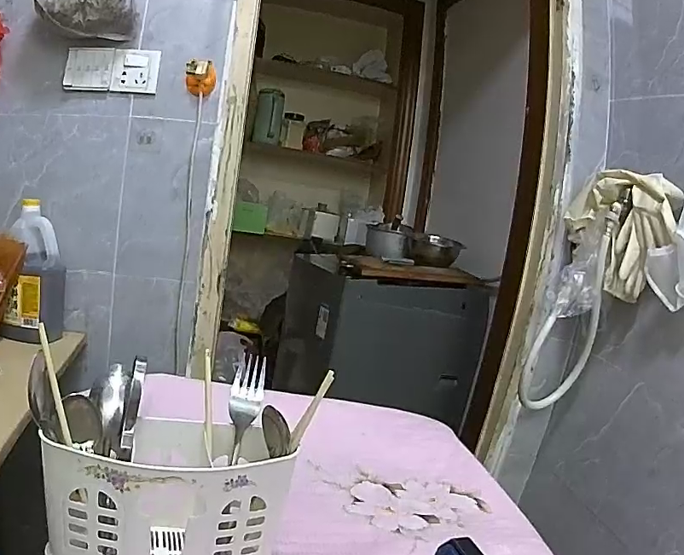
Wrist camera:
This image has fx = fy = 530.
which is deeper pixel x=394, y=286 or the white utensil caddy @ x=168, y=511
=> pixel x=394, y=286
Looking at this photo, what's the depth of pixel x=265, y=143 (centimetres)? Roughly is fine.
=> 222 cm
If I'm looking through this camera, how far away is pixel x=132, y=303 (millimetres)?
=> 930 mm
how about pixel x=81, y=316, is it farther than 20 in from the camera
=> yes
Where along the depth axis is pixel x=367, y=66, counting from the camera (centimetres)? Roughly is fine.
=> 227 cm
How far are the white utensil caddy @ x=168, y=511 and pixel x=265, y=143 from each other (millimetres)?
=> 2061 mm
